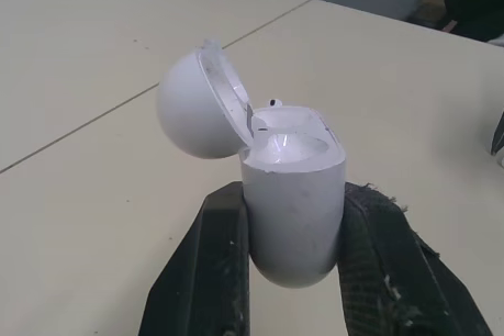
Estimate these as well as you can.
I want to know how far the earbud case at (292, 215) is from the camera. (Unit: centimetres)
7.6 centimetres
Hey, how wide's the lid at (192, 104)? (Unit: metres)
0.018 metres
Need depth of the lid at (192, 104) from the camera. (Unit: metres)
0.080 metres
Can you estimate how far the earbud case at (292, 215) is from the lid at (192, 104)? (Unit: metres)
0.027 metres
